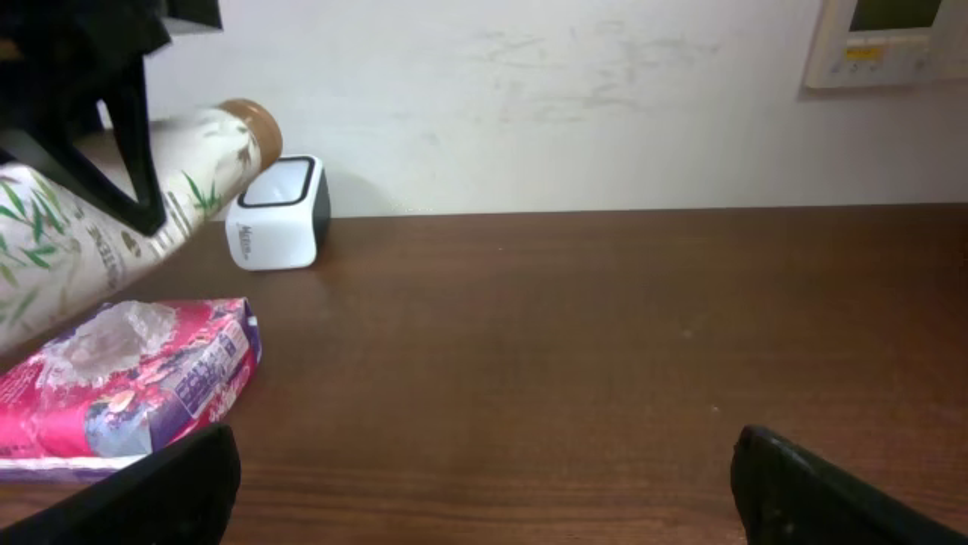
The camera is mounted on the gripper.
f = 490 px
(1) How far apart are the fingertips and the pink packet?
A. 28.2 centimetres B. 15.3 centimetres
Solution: A
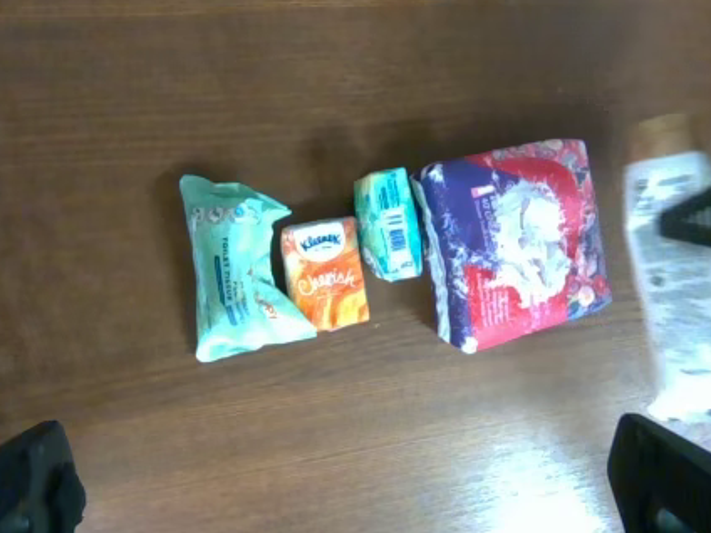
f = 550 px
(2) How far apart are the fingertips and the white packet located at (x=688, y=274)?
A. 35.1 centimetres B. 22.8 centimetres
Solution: A
